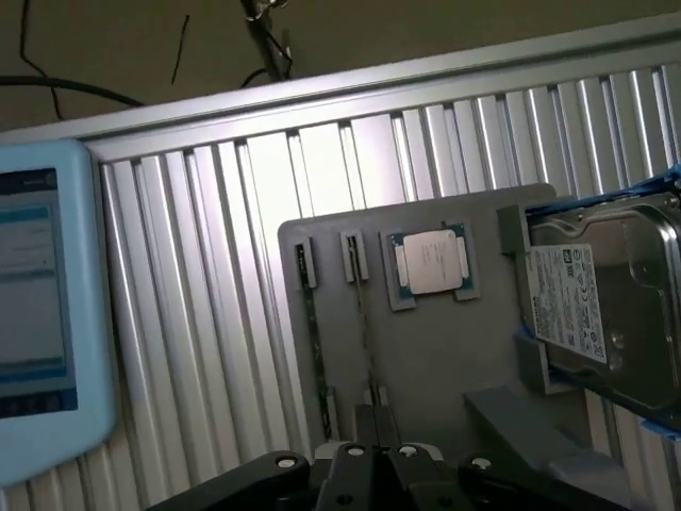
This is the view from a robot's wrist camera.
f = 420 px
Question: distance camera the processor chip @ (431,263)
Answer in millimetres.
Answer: 294 millimetres.

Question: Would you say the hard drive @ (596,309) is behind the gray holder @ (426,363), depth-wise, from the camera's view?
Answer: No.

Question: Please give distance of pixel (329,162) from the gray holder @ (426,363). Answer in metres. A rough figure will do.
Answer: 0.17 metres.

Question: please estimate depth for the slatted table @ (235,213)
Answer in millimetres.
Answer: 315 millimetres.

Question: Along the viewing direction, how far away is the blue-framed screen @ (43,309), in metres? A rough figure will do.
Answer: 0.28 metres.

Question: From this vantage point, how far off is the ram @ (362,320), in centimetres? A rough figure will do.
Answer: 31 centimetres.

